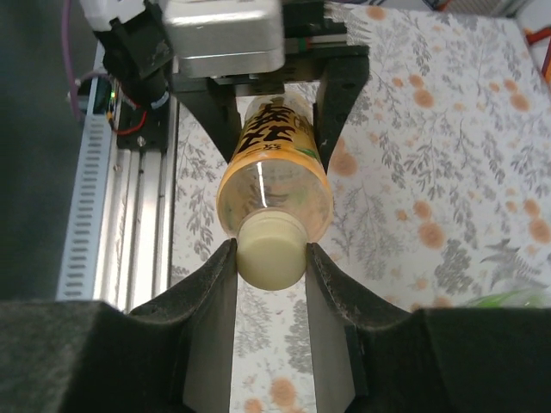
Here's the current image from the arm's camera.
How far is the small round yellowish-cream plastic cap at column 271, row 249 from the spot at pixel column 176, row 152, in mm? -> 405 millimetres
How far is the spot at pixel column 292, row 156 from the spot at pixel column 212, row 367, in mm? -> 104 millimetres
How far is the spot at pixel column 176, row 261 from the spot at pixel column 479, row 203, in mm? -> 478 millimetres
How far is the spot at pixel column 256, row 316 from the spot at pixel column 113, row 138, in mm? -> 327 millimetres
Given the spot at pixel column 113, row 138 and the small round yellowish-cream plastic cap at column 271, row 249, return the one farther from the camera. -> the spot at pixel column 113, row 138
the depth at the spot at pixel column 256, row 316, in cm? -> 43.2 centimetres
